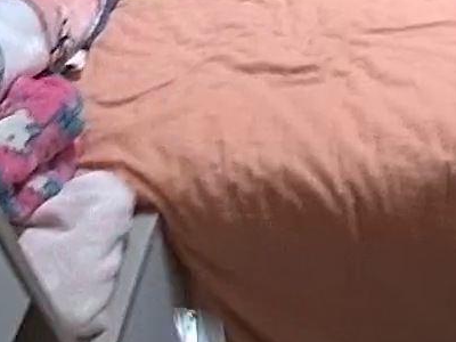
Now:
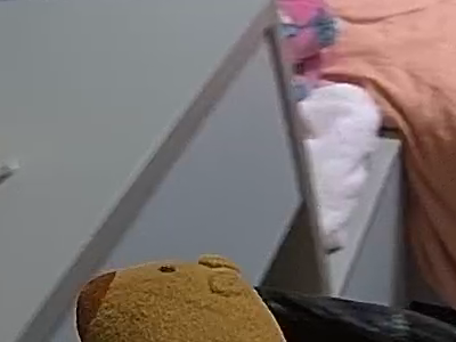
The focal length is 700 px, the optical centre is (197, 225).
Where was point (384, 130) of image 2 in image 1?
[139, 208]
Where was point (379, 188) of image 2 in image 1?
[138, 266]
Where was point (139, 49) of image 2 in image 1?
out of view
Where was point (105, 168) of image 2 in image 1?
out of view
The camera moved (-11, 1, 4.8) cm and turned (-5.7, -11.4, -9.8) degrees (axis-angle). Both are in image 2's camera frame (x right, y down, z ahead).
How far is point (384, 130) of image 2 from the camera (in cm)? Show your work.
In image 1: (139, 208)
Lens distortion: too large to triangulate
Estimated depth: about 80.1 cm
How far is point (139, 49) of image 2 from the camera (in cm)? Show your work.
In image 1: out of view, so can't triangulate
Estimated depth: about 42.0 cm
